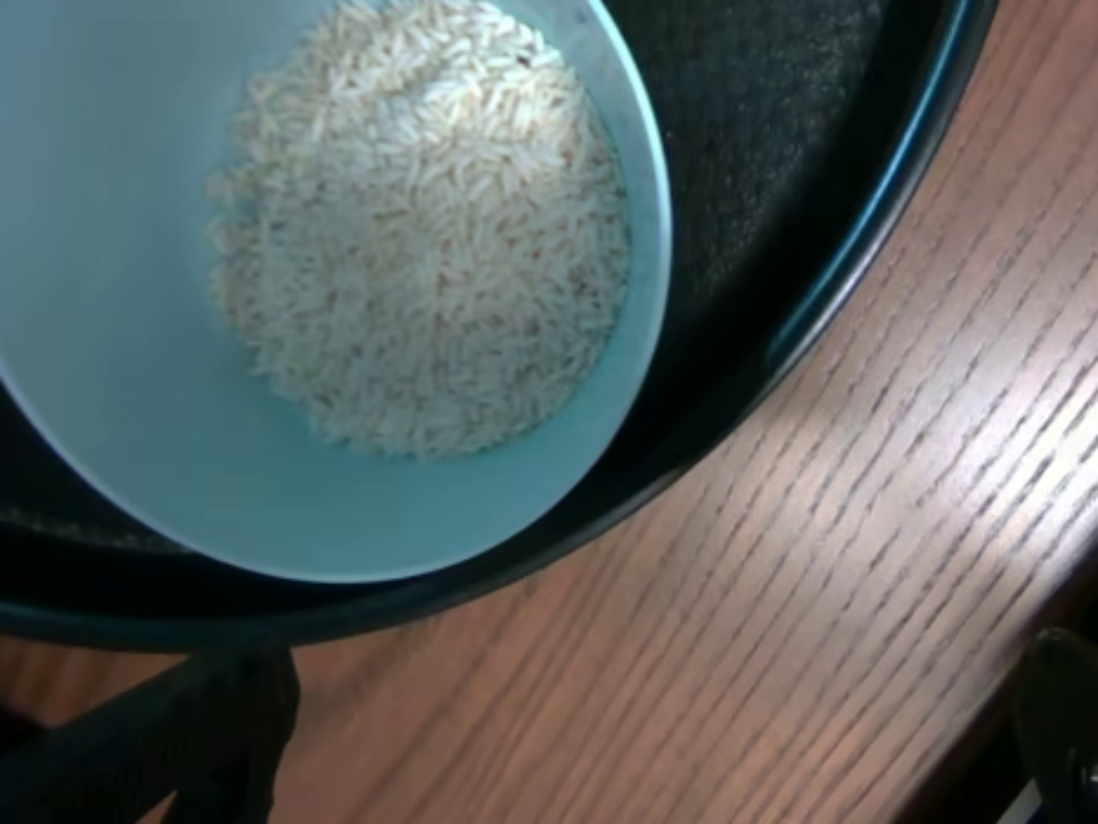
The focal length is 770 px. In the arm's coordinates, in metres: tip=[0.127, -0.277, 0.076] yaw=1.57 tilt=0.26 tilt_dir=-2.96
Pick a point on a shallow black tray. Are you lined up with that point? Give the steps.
Shallow black tray: pixel (806, 67)
Spot straight below the gripper: (676, 473)
Offset right in the image: about 0.025 m
Offset up in the image: about 0.087 m
Image right, in the arm's axes = (cos(yaw), sin(yaw)) = (cos(1.57), sin(1.57)) = (0.001, 1.000)
Image up, in the arm's axes = (-sin(yaw), cos(yaw)) = (-1.000, 0.001)
Move = offset right * image right + offset up * image up = 0.025 * (0.001, 1.000) + 0.087 * (-1.000, 0.001) = (-0.087, 0.025) m
New position = tip + move = (0.127, -0.277) + (-0.087, 0.025) = (0.040, -0.252) m
Length of the move = sqrt((-0.087)^2 + 0.025^2) = 0.091 m
Lined up (within 0.02 m)? 0.091 >= 0.02, so no
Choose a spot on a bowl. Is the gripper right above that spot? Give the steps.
Bowl: pixel (102, 64)
Spot straight below the gripper: (676, 473)
Offset right in the image: about -0.102 m
Offset up in the image: about 0.083 m
Image right, in the arm's axes = (cos(yaw), sin(yaw)) = (cos(1.57), sin(1.57)) = (0.001, 1.000)
Image up, in the arm's axes = (-sin(yaw), cos(yaw)) = (-1.000, 0.001)
Move = offset right * image right + offset up * image up = -0.102 * (0.001, 1.000) + 0.083 * (-1.000, 0.001) = (-0.083, -0.102) m
New position = tip + move = (0.127, -0.277) + (-0.083, -0.102) = (0.044, -0.379) m
Length of the move = sqrt((-0.083)^2 + (-0.102)^2) = 0.132 m
Lined up (within 0.02 m)? 0.132 >= 0.02, so no
